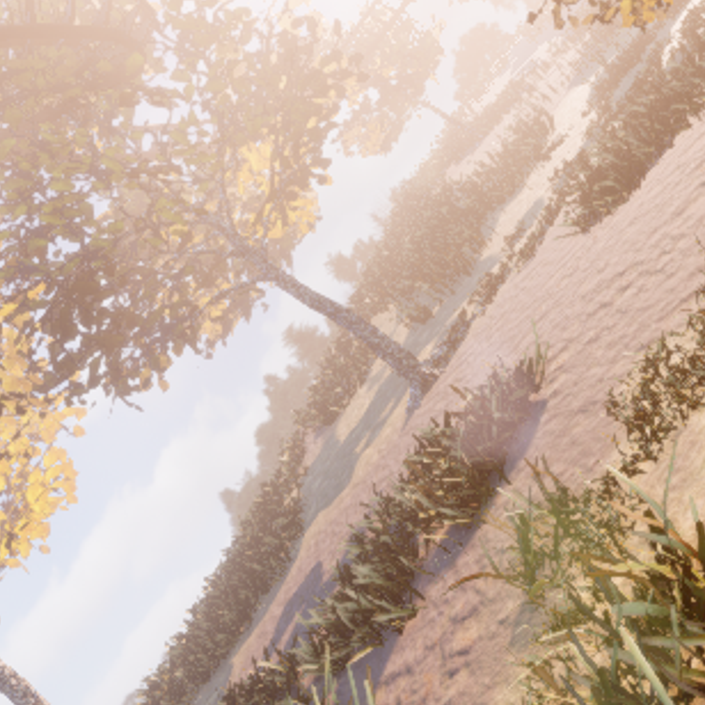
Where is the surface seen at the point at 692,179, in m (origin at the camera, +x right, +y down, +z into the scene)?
(6.25, -3.17, 12.43)

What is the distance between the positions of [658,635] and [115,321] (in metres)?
18.7

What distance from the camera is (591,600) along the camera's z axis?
774 centimetres

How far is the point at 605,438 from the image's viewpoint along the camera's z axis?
9.72 metres

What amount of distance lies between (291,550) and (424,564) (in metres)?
13.7

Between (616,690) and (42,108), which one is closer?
(616,690)

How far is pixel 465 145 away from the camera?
44.8 meters

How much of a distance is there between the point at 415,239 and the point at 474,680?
102 ft

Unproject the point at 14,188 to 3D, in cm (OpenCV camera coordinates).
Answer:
(-1053, -538, 2440)

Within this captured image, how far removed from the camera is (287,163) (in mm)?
23831

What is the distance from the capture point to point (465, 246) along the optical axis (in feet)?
95.7

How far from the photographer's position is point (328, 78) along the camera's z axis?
86.3 feet

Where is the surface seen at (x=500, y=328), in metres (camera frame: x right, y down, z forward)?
(3.97, -0.70, 19.09)

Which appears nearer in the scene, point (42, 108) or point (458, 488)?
point (458, 488)

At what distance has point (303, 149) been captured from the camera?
2728 centimetres

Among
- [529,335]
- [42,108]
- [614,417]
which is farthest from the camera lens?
[42,108]

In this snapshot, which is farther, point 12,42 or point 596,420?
point 12,42

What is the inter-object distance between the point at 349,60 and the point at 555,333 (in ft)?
55.5

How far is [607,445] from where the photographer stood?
956 centimetres

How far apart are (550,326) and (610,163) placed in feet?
21.3

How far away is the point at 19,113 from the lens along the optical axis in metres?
21.6

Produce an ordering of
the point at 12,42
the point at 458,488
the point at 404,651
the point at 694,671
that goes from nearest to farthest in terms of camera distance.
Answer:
the point at 694,671
the point at 404,651
the point at 458,488
the point at 12,42

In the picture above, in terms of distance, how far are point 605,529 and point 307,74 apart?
21.0 meters
